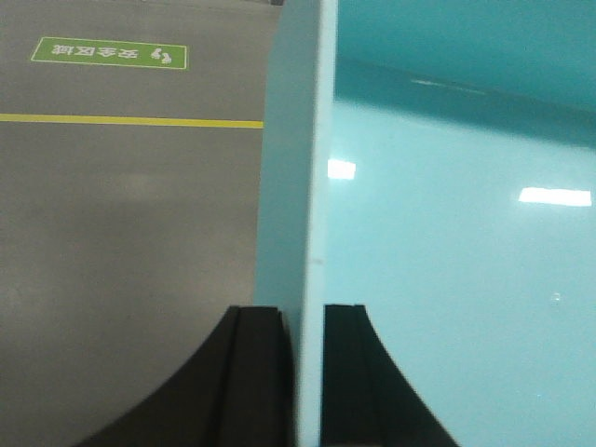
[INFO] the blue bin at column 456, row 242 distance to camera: 218mm
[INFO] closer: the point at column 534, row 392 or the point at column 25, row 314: the point at column 534, row 392
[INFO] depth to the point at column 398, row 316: 203mm
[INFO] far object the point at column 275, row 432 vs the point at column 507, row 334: the point at column 507, row 334
